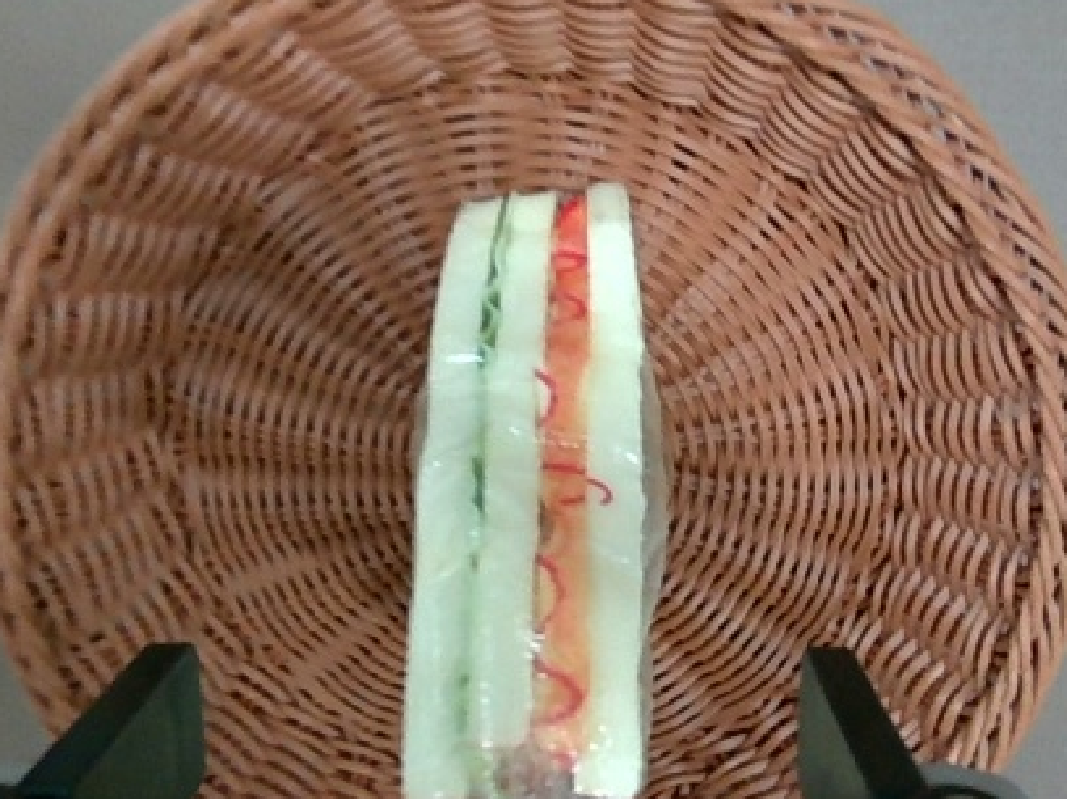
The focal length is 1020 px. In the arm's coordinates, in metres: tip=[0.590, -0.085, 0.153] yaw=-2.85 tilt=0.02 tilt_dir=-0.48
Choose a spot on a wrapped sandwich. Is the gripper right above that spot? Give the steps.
Wrapped sandwich: pixel (525, 535)
Spot straight below the gripper: (526, 559)
Offset right in the image ≈ -0.001 m
Offset up in the image ≈ 0.003 m
Image right, in the arm's axes = (cos(yaw), sin(yaw)) = (cos(-2.85), sin(-2.85)) = (-0.958, -0.287)
Image up, in the arm's axes = (-sin(yaw), cos(yaw)) = (0.287, -0.958)
Move = offset right × image right + offset up × image up = -0.001 × (-0.958, -0.287) + 0.003 × (0.287, -0.958) = (0.002, -0.003) m
Target = tip + move = (0.590, -0.085) + (0.002, -0.003) = (0.592, -0.088) m
Length of the move = √(0.002² + (-0.003)²) = 0.004 m
Lined up (within 0.02 m)? 0.004 < 0.02, so yes
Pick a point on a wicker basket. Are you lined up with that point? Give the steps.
Wicker basket: pixel (890, 294)
Spot straight below the gripper: (526, 559)
Offset right in the image ≈ 0.099 m
Offset up in the image ≈ 0.043 m
Image right, in the arm's axes = (cos(yaw), sin(yaw)) = (cos(-2.85), sin(-2.85)) = (-0.958, -0.287)
Image up, in the arm's axes = (-sin(yaw), cos(yaw)) = (0.287, -0.958)
Move = offset right × image right + offset up × image up = 0.099 × (-0.958, -0.287) + 0.043 × (0.287, -0.958) = (-0.083, -0.070) m
Target = tip + move = (0.590, -0.085) + (-0.083, -0.070) = (0.507, -0.155) m
Length of the move = √((-0.083)² + (-0.070)²) = 0.109 m
Lined up (within 0.02 m)? 0.109 ≥ 0.02, so no
